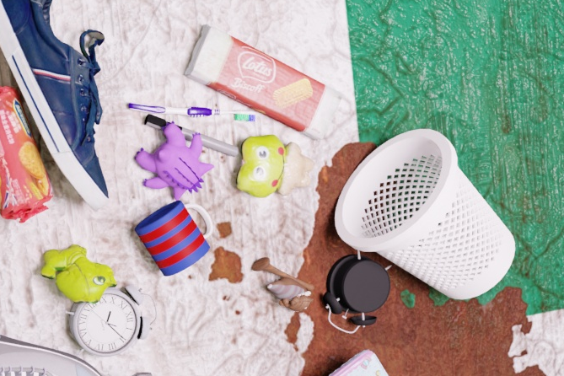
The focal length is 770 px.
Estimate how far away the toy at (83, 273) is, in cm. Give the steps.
Edge pixels: (45, 251), (102, 294)
Real size parallel to the image plane ≈ 9.4 cm
Size in the image = sqrt((102 - 45)^2 + (294 - 251)^2) = 71 px
Depth = focal length * real size / size in the image = 770 * 9.4 / 71 = 101.9 cm
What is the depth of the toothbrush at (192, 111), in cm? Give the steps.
Edge pixels: (127, 107), (256, 116)
Real size parallel to the image plane ≈ 17.9 cm
Size in the image = sqrt((256 - 127)^2 + (116 - 107)^2) = 129 px
Depth = focal length * real size / size in the image = 770 * 17.9 / 129 = 106.8 cm
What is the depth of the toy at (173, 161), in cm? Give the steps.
Edge pixels: (147, 187), (200, 135)
Real size parallel to the image plane ≈ 10.2 cm
Size in the image = sqrt((200 - 147)^2 + (187 - 135)^2) = 74 px
Depth = focal length * real size / size in the image = 770 * 10.2 / 74 = 106.1 cm
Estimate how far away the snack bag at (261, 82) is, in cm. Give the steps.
Edge pixels: (193, 48), (333, 117)
Real size parallel to the image plane ≈ 22.0 cm
Size in the image = sqrt((333 - 193)^2 + (117 - 48)^2) = 156 px
Depth = focal length * real size / size in the image = 770 * 22.0 / 156 = 108.6 cm
